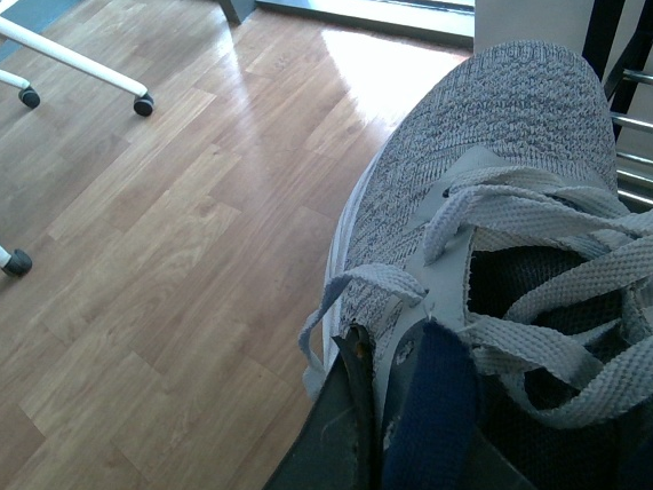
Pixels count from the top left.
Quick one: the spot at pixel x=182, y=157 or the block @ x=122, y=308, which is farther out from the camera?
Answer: Not found.
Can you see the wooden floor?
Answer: Yes.
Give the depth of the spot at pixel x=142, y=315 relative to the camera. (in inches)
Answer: Approx. 36.0 inches.
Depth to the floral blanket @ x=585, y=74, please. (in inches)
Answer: Not visible.
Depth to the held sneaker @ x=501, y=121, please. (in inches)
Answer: Approx. 5.8 inches.
